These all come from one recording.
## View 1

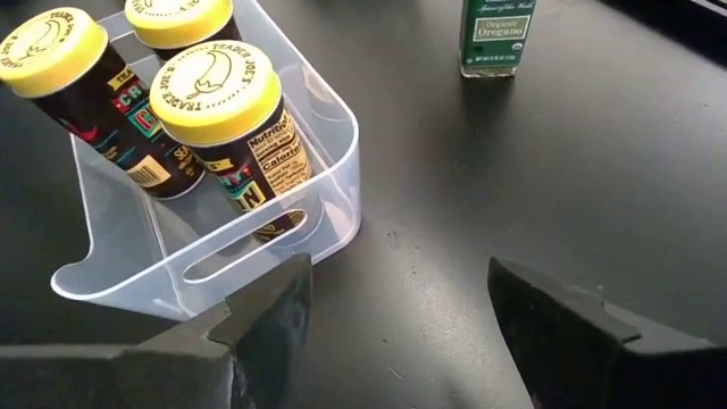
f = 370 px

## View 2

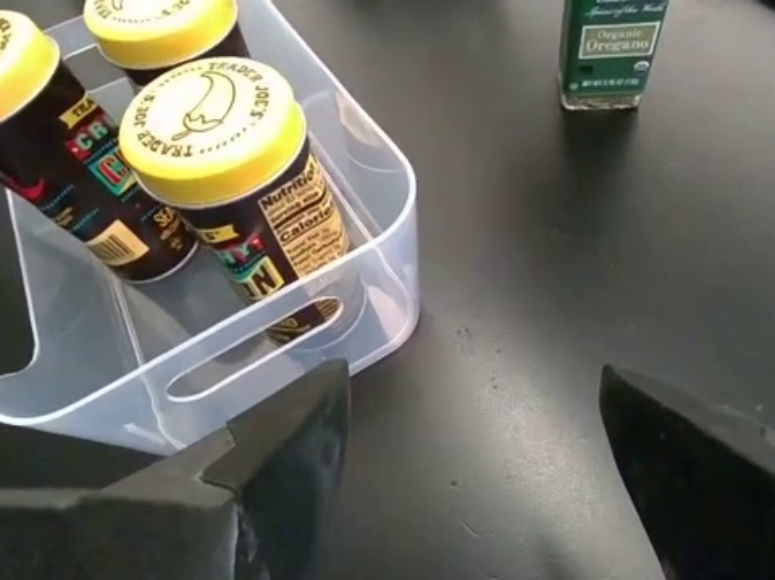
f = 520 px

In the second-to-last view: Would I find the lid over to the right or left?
left
